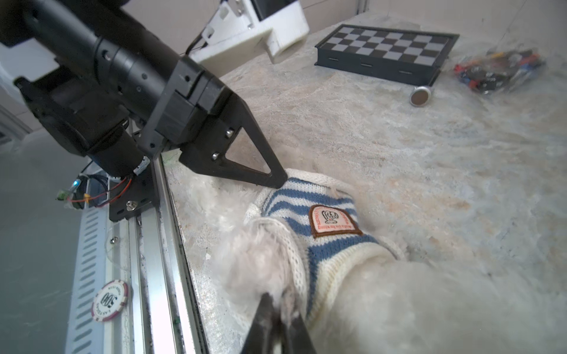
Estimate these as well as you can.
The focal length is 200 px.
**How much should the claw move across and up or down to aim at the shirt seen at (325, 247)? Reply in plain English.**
The move is 33 mm to the right and 4 mm up.

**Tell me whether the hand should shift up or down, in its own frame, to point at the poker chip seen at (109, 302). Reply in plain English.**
To aim directly at the poker chip seen at (109, 302), the end effector must shift, in its own frame, down.

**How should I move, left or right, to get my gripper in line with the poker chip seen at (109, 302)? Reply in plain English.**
Left, judging by the image.

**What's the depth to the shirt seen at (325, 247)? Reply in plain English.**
Estimated at 122 mm.

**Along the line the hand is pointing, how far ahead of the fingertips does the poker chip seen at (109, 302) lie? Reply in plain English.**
89 mm forward.

